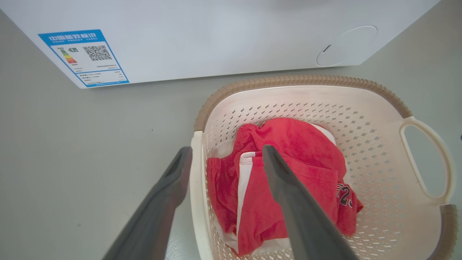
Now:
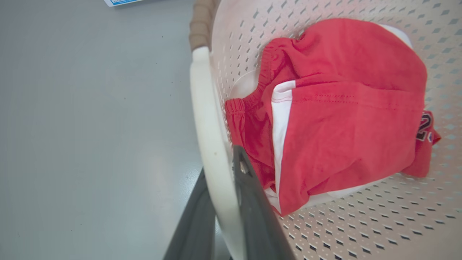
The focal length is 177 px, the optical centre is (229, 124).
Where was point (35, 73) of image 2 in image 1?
out of view
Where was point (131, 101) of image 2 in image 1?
[90, 211]
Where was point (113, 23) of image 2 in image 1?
[97, 97]
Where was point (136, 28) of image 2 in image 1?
[124, 106]
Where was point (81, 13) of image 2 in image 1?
[60, 80]
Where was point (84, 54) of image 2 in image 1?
[46, 132]
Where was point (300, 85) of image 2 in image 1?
moved
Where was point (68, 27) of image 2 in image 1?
[38, 95]
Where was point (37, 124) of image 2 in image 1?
out of view
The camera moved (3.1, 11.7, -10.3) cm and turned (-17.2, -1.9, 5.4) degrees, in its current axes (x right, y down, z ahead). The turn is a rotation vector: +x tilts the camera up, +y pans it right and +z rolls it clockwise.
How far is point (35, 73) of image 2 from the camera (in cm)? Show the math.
Same point in image 1: out of view, so can't triangulate
Depth ~ 38.1 cm
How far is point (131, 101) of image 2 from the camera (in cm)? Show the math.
Same point in image 1: (90, 211)
Lens distortion: too large to triangulate
Depth ~ 39.4 cm
